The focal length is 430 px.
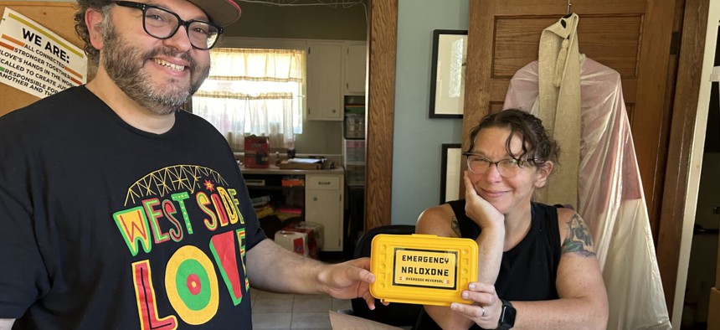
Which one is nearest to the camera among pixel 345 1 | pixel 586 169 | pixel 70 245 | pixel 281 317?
pixel 70 245

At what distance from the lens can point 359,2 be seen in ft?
12.9

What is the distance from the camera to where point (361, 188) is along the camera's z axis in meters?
4.12

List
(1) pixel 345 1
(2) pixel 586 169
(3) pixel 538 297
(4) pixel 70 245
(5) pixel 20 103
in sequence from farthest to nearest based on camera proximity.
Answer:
1. (1) pixel 345 1
2. (2) pixel 586 169
3. (5) pixel 20 103
4. (3) pixel 538 297
5. (4) pixel 70 245

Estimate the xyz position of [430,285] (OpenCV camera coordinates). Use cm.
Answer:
(15, 25, 90)

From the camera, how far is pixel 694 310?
221cm

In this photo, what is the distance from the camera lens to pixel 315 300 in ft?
10.8

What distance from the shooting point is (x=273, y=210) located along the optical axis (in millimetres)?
4266

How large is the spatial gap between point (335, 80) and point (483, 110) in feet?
8.87

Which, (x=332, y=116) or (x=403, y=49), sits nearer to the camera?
(x=403, y=49)

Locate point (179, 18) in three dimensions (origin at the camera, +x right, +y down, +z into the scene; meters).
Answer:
(-0.38, -0.31, 0.90)

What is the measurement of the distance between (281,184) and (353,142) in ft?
2.71

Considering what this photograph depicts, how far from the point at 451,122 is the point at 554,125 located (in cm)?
49

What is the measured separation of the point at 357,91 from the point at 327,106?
367 millimetres

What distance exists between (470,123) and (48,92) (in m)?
1.70

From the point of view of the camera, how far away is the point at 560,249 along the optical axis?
132 cm

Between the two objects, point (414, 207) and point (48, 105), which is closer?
point (48, 105)

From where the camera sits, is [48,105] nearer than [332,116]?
Yes

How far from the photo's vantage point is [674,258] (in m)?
2.02

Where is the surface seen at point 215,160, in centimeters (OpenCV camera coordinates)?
(-35, -1, 105)

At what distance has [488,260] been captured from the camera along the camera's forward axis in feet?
3.68

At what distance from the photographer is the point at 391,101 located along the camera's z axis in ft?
6.88

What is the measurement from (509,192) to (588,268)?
1.11 feet
